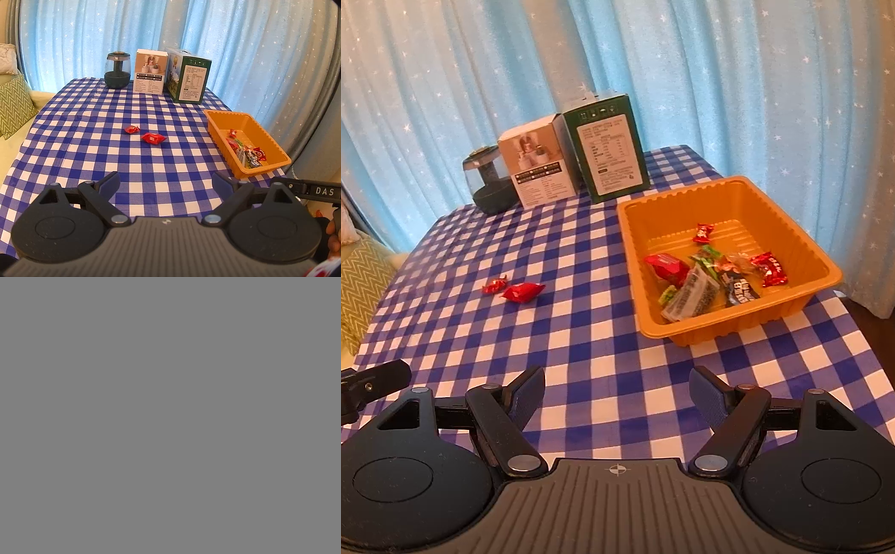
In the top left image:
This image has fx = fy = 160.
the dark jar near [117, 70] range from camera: 66 centimetres.
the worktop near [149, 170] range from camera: 36 centimetres.
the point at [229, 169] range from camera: 40 centimetres.
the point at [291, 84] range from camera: 86 centimetres.
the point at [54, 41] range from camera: 82 centimetres.
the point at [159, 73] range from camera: 64 centimetres.
